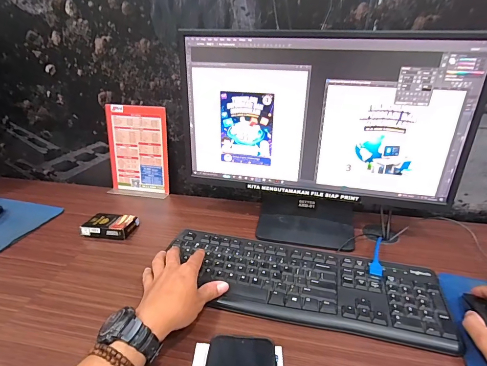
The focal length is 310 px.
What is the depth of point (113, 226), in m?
0.601
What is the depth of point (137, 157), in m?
0.711
